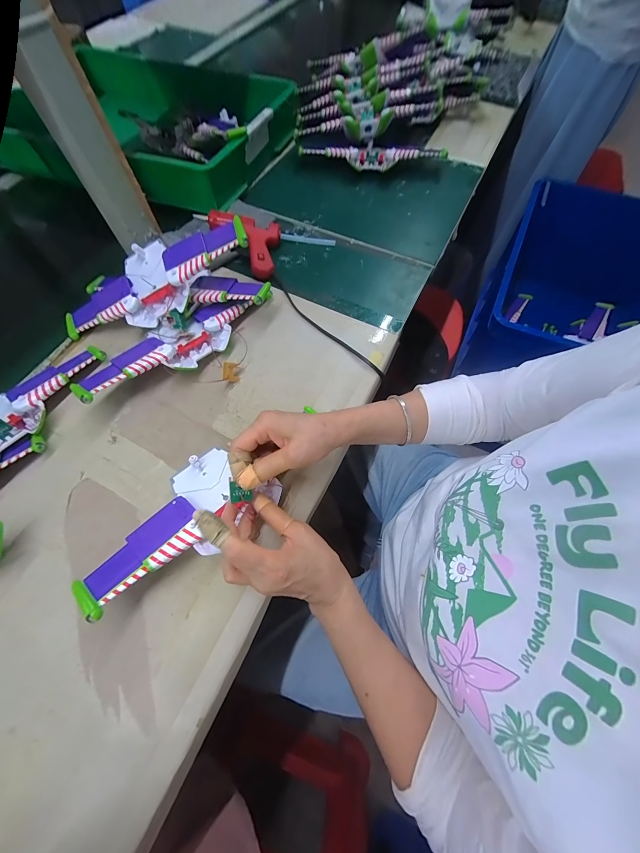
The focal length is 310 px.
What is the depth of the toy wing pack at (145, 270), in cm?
44.9
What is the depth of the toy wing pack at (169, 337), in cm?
44.0
